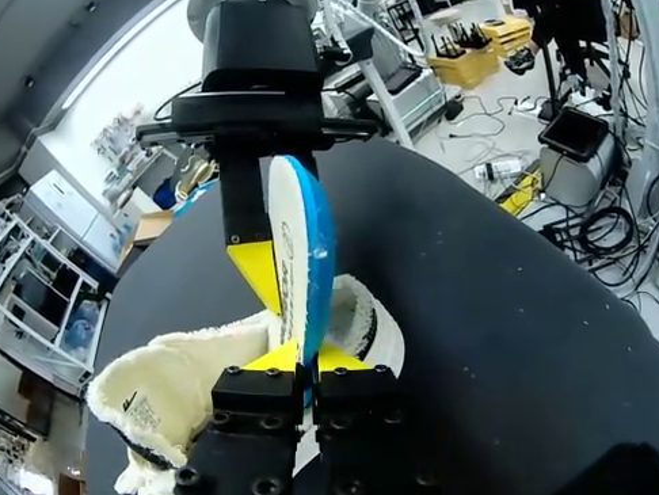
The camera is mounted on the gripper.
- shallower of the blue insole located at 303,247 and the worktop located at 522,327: the blue insole
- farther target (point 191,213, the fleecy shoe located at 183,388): point 191,213
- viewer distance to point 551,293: 137 mm
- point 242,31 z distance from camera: 113 mm
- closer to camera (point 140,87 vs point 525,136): point 525,136
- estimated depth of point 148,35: 2782 mm
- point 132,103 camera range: 3328 mm
